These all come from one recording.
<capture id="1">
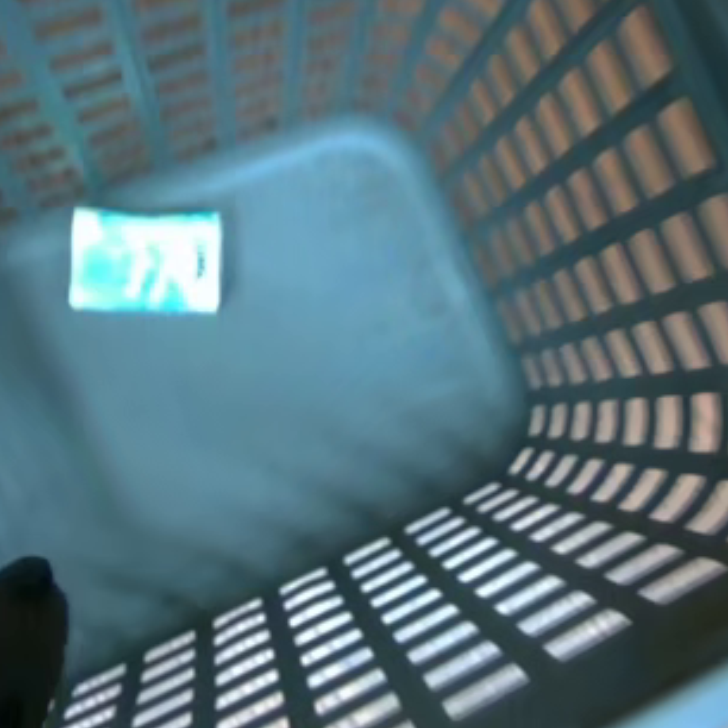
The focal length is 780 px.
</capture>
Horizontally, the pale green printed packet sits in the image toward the left.
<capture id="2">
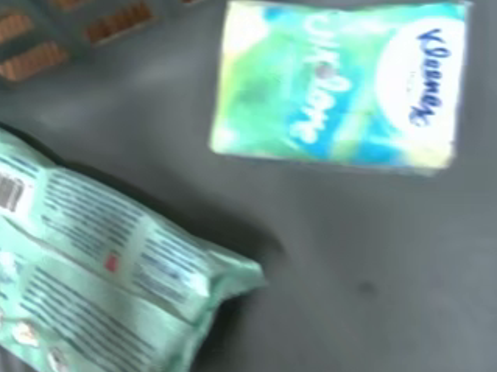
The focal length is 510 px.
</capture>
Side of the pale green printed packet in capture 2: right.
